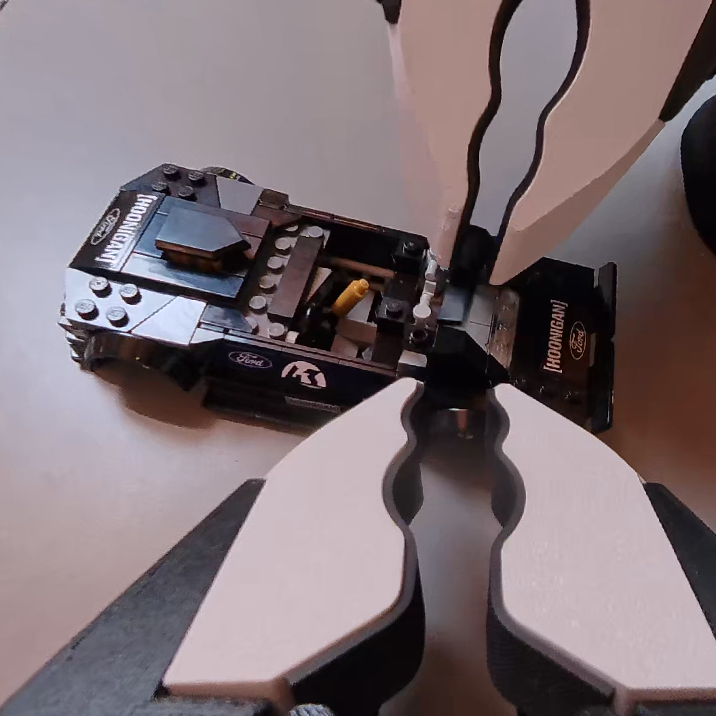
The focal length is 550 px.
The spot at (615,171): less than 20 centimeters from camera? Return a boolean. True
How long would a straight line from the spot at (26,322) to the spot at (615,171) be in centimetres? 18.1 centimeters.
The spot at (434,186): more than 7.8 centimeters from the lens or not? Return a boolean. True
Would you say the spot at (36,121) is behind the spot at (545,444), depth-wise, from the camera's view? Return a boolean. True
